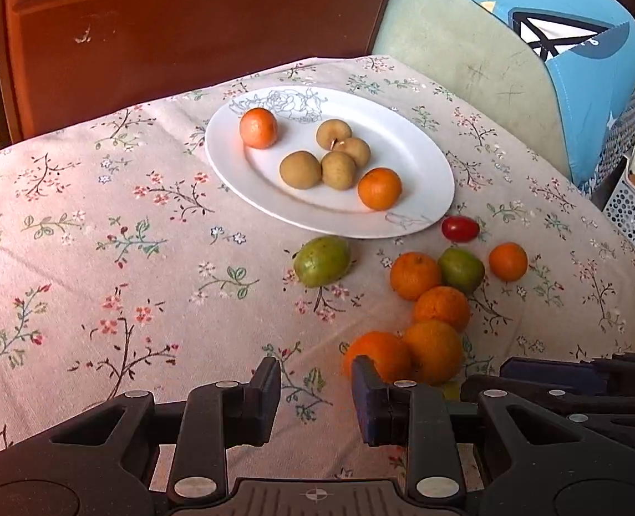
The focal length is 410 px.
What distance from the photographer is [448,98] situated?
456 mm

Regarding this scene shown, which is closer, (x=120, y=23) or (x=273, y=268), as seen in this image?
(x=273, y=268)

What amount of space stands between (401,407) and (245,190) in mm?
200

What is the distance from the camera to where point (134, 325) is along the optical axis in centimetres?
20.0

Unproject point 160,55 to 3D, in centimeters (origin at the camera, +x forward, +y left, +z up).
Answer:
(32.6, 14.3, 18.5)

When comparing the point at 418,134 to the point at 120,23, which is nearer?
the point at 120,23

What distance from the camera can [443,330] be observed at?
204 millimetres

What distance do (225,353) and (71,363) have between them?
0.266 ft

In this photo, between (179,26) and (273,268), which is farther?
(179,26)

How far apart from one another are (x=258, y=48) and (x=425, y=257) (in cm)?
29.7

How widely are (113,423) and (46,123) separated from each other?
12.58 inches

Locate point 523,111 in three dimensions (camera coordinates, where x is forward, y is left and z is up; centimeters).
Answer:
(41.7, -23.9, 17.1)

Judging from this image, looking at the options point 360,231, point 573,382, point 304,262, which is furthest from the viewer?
point 360,231

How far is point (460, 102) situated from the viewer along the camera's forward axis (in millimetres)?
452

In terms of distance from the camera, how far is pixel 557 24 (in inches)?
13.29

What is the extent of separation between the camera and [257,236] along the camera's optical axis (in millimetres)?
263

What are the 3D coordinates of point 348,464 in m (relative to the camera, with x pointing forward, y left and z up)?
(0.177, -0.014, -0.097)

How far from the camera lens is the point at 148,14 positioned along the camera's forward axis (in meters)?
0.29

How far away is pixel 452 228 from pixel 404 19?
13.73 inches

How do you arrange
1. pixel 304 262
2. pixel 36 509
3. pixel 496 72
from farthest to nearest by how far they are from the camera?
1. pixel 496 72
2. pixel 304 262
3. pixel 36 509

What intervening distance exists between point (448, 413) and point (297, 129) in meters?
0.30

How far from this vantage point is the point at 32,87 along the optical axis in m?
0.26

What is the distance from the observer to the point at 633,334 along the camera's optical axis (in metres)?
0.28
